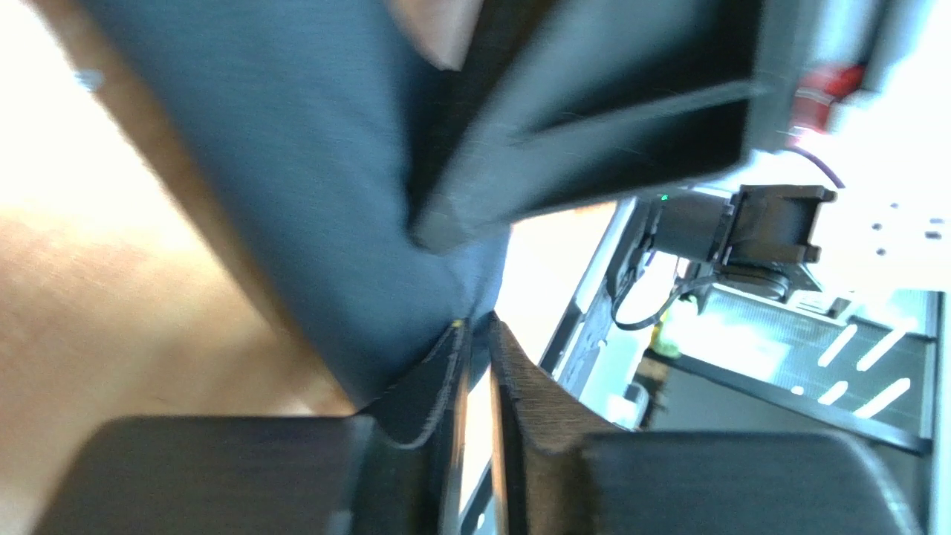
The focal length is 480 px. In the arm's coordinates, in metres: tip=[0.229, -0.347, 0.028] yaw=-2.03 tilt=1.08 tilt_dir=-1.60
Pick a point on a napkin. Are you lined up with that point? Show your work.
Napkin: at (313, 167)
Where the gripper would land if lowered straight down: (425, 314)
Error right in the picture ≈ -0.048 m
Error up in the picture ≈ 0.063 m
Picture right, in the arm's axes = (cos(yaw), sin(yaw)) = (cos(-2.03), sin(-2.03)) = (-0.443, -0.896)
Picture up, in the arm's axes = (-sin(yaw), cos(yaw)) = (0.896, -0.443)
Move = error right × picture right + error up × picture up = -0.048 × (-0.443, -0.896) + 0.063 × (0.896, -0.443) = (0.078, 0.015) m
New position = tip + move = (0.229, -0.347) + (0.078, 0.015) = (0.307, -0.332) m
Length of the move = √(0.078² + 0.015²) = 0.079 m
Lined up (within 0.02 m)? 0.079 ≥ 0.02, so no
